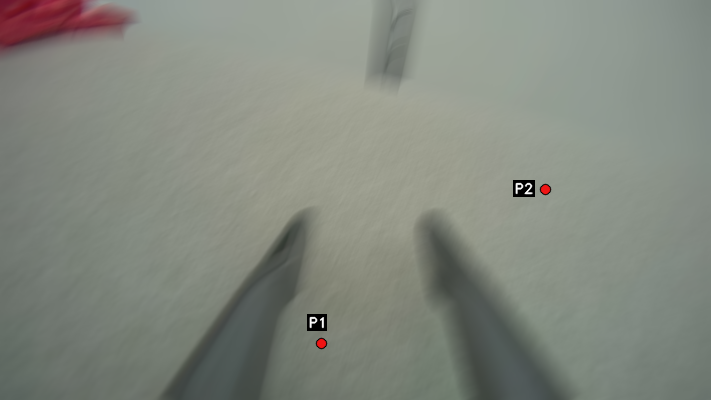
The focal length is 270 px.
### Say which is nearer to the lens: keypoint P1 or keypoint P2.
keypoint P1

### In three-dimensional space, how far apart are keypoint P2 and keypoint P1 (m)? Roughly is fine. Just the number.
0.16

